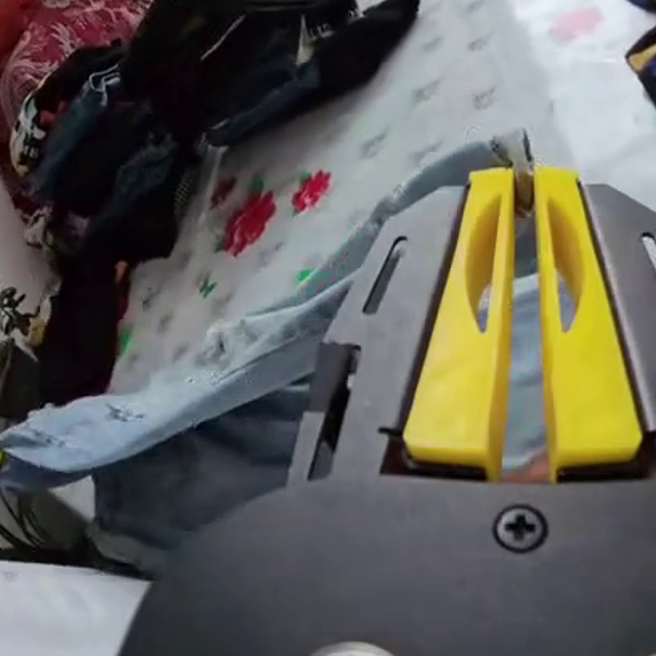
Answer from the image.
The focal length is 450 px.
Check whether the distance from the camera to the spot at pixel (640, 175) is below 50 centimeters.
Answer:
Yes.
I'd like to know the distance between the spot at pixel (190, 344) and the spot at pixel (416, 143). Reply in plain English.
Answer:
roughly 51.8 centimeters
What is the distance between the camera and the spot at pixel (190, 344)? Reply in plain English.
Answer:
Somewhere near 82.2 centimeters.
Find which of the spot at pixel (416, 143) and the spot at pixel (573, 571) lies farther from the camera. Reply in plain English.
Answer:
It would be the spot at pixel (416, 143).
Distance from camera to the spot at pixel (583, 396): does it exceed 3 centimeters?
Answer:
Yes.
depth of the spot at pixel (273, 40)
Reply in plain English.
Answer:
I'd say 68.6 centimeters.
